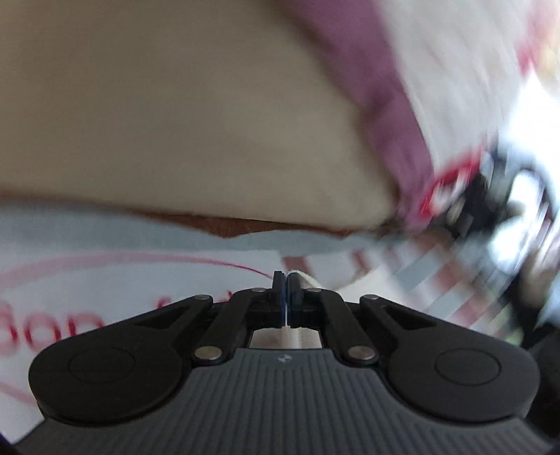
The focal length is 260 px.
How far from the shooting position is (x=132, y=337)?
63mm

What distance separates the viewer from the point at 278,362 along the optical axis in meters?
0.060

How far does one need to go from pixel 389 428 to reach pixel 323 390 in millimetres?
17

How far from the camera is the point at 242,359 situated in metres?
0.061

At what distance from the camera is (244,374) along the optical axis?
0.179ft

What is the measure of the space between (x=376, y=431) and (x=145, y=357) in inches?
2.30

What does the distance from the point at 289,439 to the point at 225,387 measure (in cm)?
1.9

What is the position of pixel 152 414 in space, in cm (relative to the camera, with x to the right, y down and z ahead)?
(-2.8, 4.1, 4.1)

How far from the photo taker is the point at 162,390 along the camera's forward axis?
4.7cm

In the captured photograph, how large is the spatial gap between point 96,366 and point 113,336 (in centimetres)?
1.3

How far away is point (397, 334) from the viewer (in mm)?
67

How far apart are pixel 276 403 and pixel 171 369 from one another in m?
0.028

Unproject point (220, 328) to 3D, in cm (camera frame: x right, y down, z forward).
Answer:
(-1.9, 3.2, 7.6)

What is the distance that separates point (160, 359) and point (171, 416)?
19mm

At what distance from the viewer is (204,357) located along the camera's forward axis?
61 mm

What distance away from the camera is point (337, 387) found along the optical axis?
49mm

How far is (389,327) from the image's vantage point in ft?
0.236

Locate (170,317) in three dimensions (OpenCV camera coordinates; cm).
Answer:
(-4.0, 3.3, 8.5)
